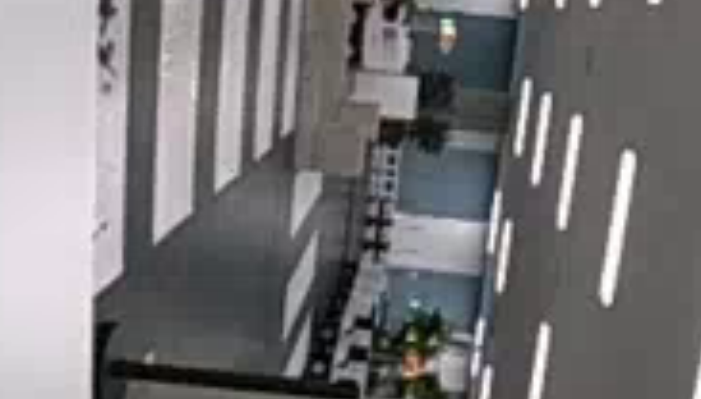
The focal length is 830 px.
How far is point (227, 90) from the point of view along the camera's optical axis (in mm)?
4251

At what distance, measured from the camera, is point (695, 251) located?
15.765 ft

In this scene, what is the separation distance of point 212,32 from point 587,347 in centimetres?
477.3

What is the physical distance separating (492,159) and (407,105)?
1520mm

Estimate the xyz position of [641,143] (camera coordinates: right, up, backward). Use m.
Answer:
(2.217, 0.423, -6.222)

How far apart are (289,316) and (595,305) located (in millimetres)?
2702

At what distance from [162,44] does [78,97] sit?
263.4 cm

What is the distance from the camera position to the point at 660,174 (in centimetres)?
569.5

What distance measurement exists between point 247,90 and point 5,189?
4256 millimetres

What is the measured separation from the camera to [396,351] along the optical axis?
10531mm

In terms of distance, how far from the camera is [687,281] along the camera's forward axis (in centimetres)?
484.1

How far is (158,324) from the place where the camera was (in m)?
3.51

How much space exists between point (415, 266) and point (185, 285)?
311.07 inches

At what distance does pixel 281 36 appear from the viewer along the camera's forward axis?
5538 mm

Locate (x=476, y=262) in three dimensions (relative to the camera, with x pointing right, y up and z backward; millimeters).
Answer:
(1762, -876, -11474)

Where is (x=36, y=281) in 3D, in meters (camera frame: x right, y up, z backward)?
(-0.221, -0.058, -0.596)

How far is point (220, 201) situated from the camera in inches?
171.39

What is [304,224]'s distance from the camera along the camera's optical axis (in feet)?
25.55
